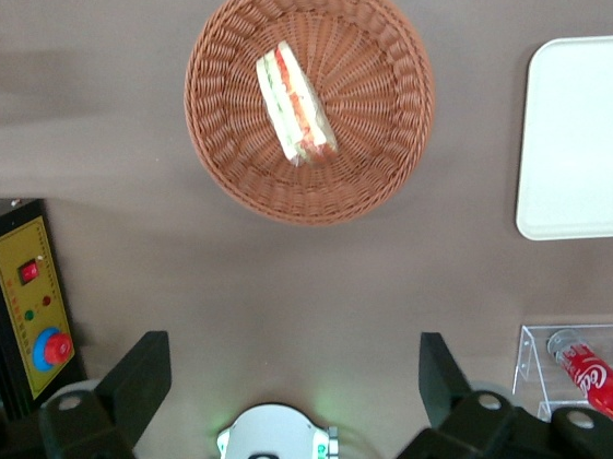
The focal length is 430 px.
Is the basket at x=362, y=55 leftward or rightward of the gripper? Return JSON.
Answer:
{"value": "right"}
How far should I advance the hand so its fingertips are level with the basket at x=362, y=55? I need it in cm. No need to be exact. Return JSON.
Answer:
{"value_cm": 39}
